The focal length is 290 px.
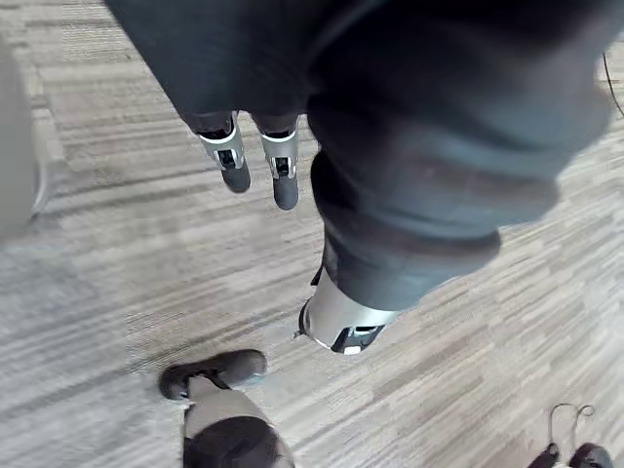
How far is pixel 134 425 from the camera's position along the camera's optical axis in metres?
0.47

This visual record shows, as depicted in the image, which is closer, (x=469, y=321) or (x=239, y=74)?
(x=239, y=74)

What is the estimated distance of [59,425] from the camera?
1.429 ft

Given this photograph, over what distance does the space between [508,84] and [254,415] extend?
14.96 inches

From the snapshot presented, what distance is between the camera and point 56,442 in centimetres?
43.2

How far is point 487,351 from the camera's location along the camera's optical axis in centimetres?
84.4

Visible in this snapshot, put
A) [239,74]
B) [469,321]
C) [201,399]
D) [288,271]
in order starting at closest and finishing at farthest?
1. [239,74]
2. [201,399]
3. [288,271]
4. [469,321]

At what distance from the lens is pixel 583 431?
1055mm

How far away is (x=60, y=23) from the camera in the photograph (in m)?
0.44

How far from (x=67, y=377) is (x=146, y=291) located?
0.16m

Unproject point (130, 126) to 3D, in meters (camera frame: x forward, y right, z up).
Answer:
(0.485, -0.315, 0.195)

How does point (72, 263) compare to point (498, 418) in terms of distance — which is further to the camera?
point (498, 418)

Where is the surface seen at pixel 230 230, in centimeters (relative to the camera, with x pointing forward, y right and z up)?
(55.1, -16.9, 2.6)

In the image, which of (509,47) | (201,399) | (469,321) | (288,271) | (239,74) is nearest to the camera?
(509,47)

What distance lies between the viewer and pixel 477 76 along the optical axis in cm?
4.7

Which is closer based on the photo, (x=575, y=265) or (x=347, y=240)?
(x=347, y=240)

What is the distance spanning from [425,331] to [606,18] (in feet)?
2.59

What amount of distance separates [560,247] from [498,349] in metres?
0.46

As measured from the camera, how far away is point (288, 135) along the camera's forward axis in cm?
13.9

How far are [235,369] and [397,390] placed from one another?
398 millimetres

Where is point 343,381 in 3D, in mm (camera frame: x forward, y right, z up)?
(645, 49, -299)

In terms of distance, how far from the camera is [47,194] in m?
0.44

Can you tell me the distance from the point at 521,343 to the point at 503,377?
4.90 inches
